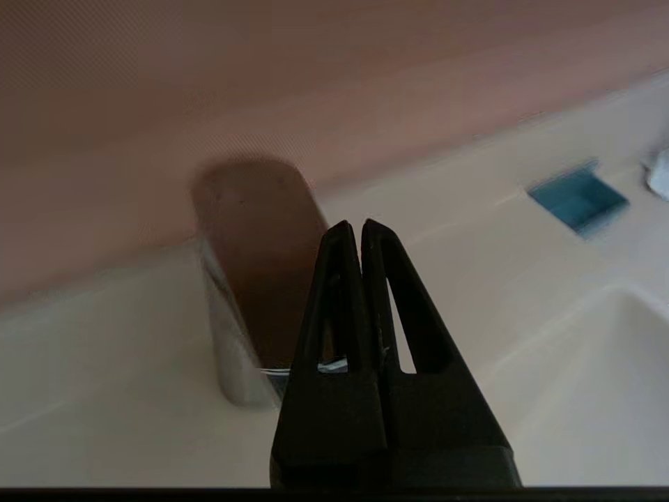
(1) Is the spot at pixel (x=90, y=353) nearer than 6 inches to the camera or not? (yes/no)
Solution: no
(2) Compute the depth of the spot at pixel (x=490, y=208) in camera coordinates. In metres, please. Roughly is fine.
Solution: The depth is 0.42 metres.
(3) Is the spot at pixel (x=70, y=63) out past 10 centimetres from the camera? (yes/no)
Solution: yes
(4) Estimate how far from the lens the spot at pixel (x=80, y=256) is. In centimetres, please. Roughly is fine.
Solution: Depth: 24 centimetres.
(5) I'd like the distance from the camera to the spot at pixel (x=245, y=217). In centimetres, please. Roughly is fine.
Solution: I'd say 18 centimetres.
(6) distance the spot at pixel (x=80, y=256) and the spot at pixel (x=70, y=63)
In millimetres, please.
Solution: About 104 millimetres apart.
